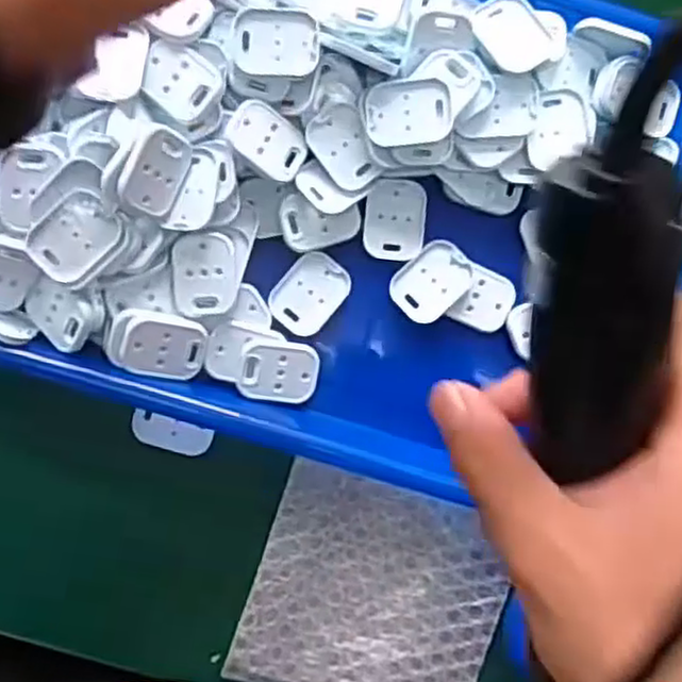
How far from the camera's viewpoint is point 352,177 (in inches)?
14.68

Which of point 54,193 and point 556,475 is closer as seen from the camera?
point 556,475

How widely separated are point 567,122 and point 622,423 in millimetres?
194

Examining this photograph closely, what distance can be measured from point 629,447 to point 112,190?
0.768 feet

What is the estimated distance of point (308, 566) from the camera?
39.3 cm

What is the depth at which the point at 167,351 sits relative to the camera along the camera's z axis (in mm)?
361

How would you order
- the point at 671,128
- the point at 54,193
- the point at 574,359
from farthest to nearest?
the point at 671,128 > the point at 54,193 > the point at 574,359

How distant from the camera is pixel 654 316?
0.21m

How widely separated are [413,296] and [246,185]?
9.9cm

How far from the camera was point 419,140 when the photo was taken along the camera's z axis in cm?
36.0

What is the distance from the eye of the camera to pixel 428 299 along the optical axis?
0.39 metres

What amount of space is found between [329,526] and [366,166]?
18.0 cm

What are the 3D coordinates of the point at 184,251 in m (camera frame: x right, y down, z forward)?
(-0.074, -0.042, 0.361)

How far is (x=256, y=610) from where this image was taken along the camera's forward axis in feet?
1.27

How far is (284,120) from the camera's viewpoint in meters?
0.36

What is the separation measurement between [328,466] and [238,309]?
90 millimetres

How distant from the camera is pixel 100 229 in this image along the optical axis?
34.1 cm

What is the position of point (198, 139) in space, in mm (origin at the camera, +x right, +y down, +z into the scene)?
(-66, -94, 354)

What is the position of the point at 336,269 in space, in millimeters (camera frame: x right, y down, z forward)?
(-2, -36, 384)

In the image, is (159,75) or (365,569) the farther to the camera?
(365,569)

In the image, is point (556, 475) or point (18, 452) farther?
point (18, 452)

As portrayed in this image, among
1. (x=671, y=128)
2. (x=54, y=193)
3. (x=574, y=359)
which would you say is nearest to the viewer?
(x=574, y=359)

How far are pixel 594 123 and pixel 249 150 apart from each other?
0.16 metres
